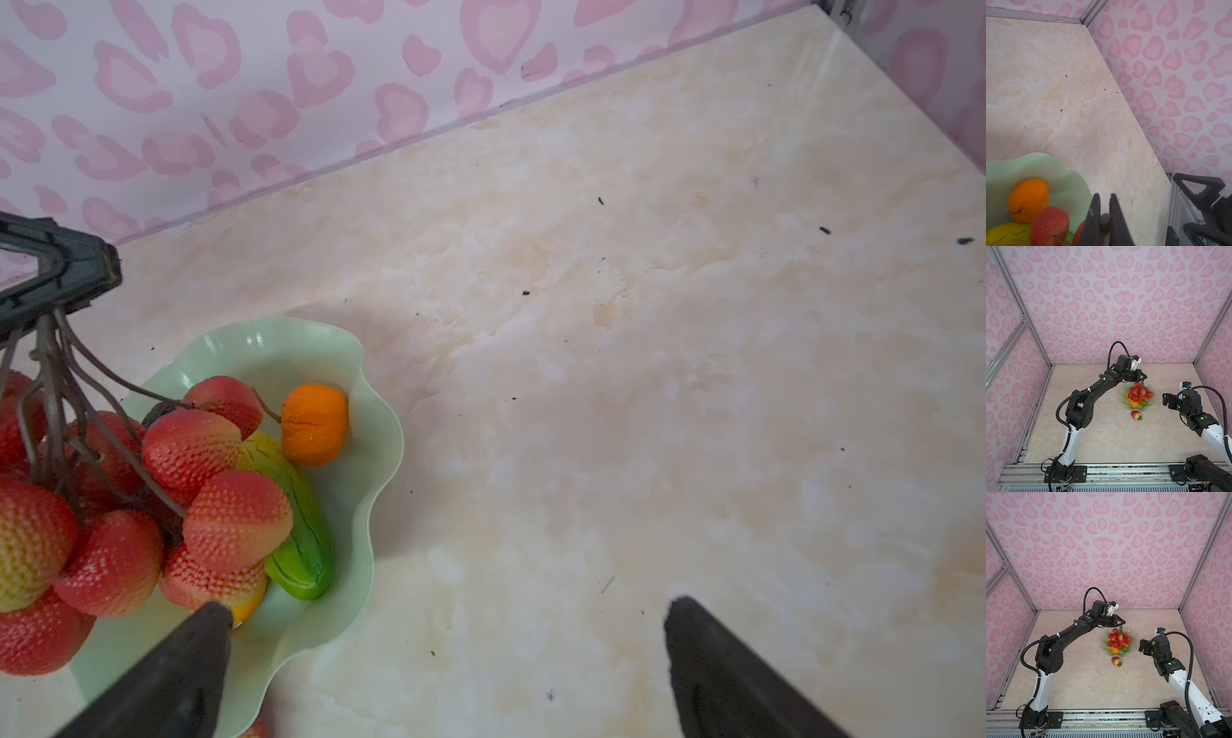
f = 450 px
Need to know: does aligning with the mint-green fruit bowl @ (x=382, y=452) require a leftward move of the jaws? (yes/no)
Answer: yes
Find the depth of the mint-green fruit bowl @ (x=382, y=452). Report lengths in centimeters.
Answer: 25.9 centimetres from the camera.
